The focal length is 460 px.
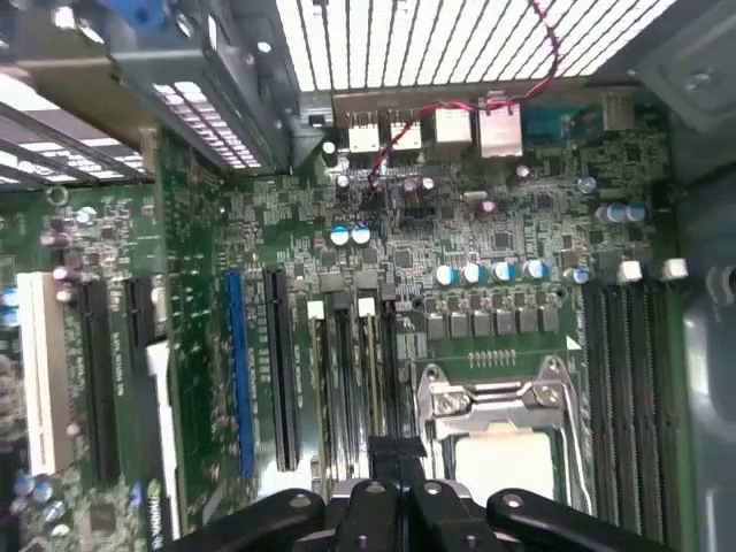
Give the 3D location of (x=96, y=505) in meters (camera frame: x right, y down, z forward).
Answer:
(-0.124, 0.102, 0.205)

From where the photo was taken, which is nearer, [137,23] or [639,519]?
[137,23]

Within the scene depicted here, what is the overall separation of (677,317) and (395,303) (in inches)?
5.23

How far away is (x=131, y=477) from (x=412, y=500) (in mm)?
152

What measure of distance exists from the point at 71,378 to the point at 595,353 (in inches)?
9.38

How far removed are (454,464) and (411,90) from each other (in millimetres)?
160

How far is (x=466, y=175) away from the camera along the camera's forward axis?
209 millimetres

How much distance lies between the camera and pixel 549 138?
20.9cm

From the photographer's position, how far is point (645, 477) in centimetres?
20.9

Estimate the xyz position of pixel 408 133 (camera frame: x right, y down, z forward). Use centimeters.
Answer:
(1.7, -6.3, 19.3)

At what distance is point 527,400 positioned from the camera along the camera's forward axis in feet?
0.68

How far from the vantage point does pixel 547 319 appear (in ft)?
0.67

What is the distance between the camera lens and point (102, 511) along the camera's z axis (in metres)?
0.20

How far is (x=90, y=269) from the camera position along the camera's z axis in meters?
0.20

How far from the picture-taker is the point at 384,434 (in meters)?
0.20

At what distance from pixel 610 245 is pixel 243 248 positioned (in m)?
0.17

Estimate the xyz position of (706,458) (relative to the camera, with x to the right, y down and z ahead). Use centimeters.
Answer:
(15.4, 8.0, 20.5)

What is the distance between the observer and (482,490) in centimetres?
20.1

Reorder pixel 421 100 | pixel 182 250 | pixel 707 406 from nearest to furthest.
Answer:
1. pixel 182 250
2. pixel 421 100
3. pixel 707 406

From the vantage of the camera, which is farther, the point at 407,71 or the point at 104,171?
the point at 104,171

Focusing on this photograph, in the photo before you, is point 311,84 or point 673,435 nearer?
point 311,84

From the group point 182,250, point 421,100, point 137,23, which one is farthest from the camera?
point 421,100

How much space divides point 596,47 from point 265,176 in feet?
0.46
